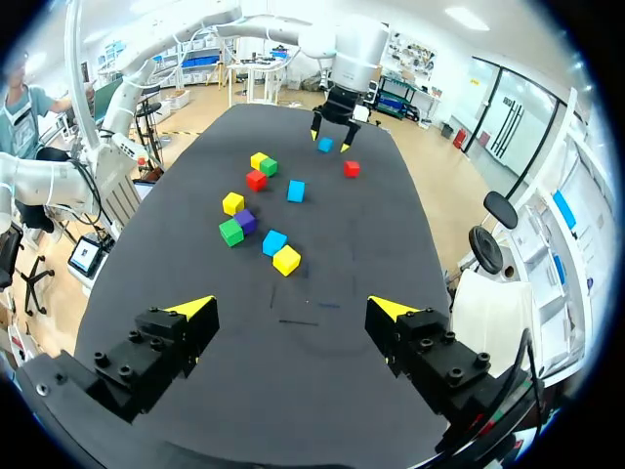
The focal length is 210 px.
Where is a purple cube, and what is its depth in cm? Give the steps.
Pixel: (246, 220)
Opposite edges: (240, 211), (252, 231)
Size in pixels = sqrt((252 - 240)**2 + (231 - 211)**2) = 23 px
Physical size ~ 4.1 cm
Depth = focal length * physical size / size in pixels = 210 * 4.1 / 23 = 37.4 cm
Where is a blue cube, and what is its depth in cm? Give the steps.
Pixel: (274, 241)
Opposite edges: (268, 255), (279, 232)
Size in pixels = sqrt((279 - 268)**2 + (255 - 232)**2) = 25 px
Physical size ~ 4.1 cm
Depth = focal length * physical size / size in pixels = 210 * 4.1 / 25 = 34.4 cm
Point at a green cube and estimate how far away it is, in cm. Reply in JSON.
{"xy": [230, 232], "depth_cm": 32.3}
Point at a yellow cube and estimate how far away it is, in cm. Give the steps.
Pixel: (287, 259)
Opposite edges: (277, 268), (295, 251)
Size in pixels = sqrt((295 - 277)**2 + (268 - 251)**2) = 25 px
Physical size ~ 3.7 cm
Depth = focal length * physical size / size in pixels = 210 * 3.7 / 25 = 31.1 cm
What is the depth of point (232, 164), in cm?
48.0
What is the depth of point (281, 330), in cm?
26.8
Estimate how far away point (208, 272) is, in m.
0.306
